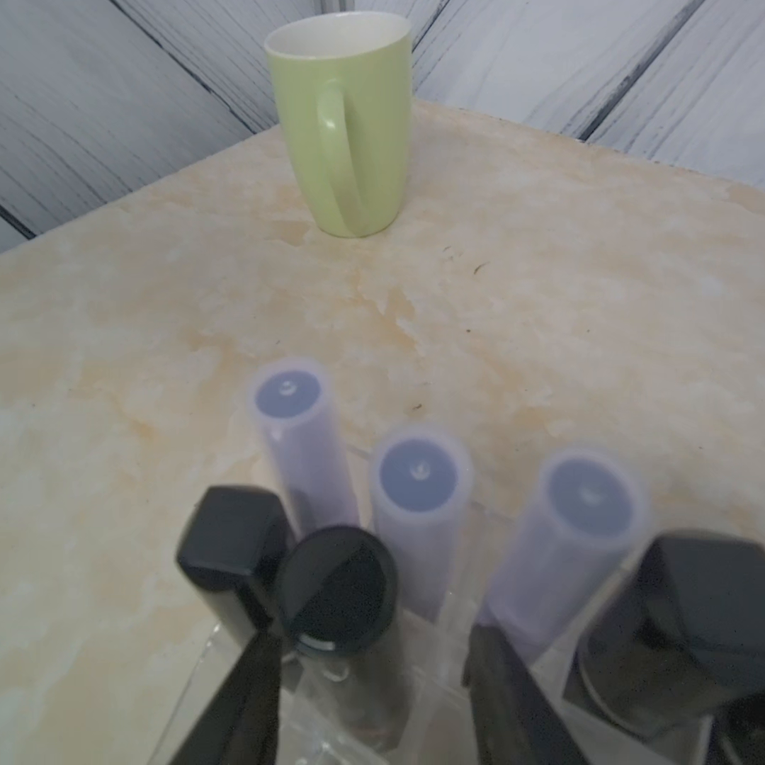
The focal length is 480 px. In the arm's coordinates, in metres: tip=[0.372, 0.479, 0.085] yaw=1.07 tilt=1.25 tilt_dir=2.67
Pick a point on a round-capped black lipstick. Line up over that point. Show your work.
Round-capped black lipstick: at (337, 593)
Going straight down, the gripper lands at: (376, 640)
Offset right in the picture ≈ -0.004 m
Offset up in the picture ≈ 0.000 m
Picture right, in the arm's axes = (cos(yaw), sin(yaw)) = (cos(1.07), sin(1.07)) = (0.480, 0.877)
Picture up, in the arm's axes = (-sin(yaw), cos(yaw)) = (-0.877, 0.480)
Move = offset right · picture right + offset up · picture up = -0.004 · (0.480, 0.877) + 0.000 · (-0.877, 0.480) = (-0.002, -0.004) m
Goal = tip + move = (0.372, 0.479) + (-0.002, -0.004) = (0.370, 0.475) m
Distance to move = √((-0.002)² + (-0.004)²) = 0.004 m
Lined up already (within 0.02 m)? 0.004 < 0.02, so yes
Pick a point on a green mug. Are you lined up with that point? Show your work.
Green mug: at (341, 136)
Going straight down, the gripper lands at: (376, 640)
Offset right in the picture ≈ -0.017 m
Offset up in the picture ≈ 0.216 m
Picture right, in the arm's axes = (cos(yaw), sin(yaw)) = (cos(1.07), sin(1.07)) = (0.480, 0.877)
Picture up, in the arm's axes = (-sin(yaw), cos(yaw)) = (-0.877, 0.480)
Move = offset right · picture right + offset up · picture up = -0.017 · (0.480, 0.877) + 0.216 · (-0.877, 0.480) = (-0.198, 0.089) m
Goal = tip + move = (0.372, 0.479) + (-0.198, 0.089) = (0.174, 0.568) m
Distance to move = √((-0.198)² + 0.089²) = 0.217 m
Lined up (within 0.02 m)? 0.217 ≥ 0.02, so no
